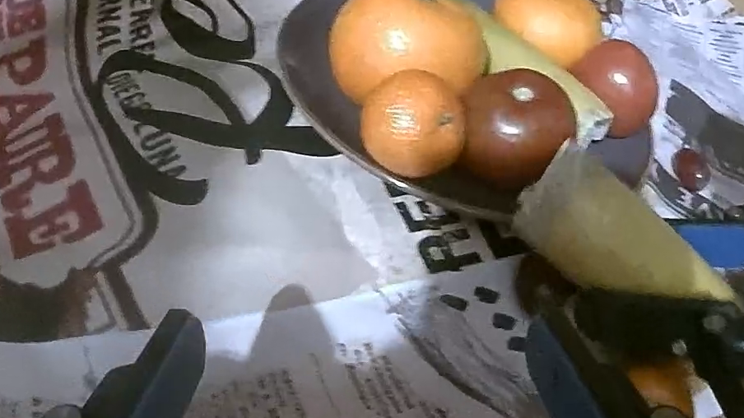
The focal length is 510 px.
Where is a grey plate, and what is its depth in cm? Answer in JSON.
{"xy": [304, 32], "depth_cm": 23.9}
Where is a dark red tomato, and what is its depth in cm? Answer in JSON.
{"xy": [519, 113], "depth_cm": 17.5}
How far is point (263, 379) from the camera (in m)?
0.140
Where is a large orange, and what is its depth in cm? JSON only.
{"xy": [396, 25], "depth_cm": 18.6}
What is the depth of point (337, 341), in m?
0.154
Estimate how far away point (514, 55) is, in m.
0.220
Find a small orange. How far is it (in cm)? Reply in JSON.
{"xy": [414, 129], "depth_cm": 16.2}
